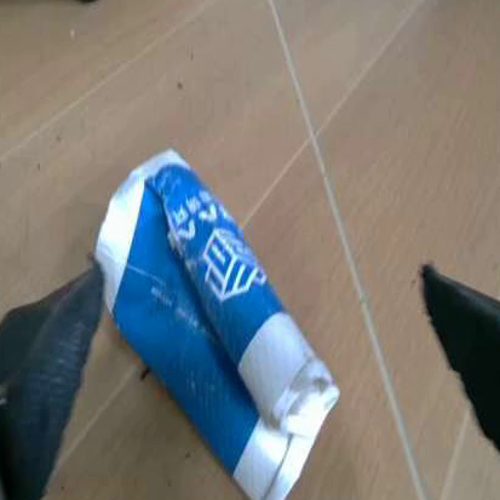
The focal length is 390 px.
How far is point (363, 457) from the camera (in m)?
0.19
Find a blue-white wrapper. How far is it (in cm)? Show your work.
Location: (193, 303)
Opposite edges: (159, 377), (272, 292)
Size in the image = sqrt((272 - 159)**2 + (377 - 292)**2) = 141 px
Physical size ~ 6.2 cm
Depth = focal length * physical size / size in the image = 390 * 6.2 / 141 = 17.1 cm
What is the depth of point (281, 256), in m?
0.24
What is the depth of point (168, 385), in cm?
18.3
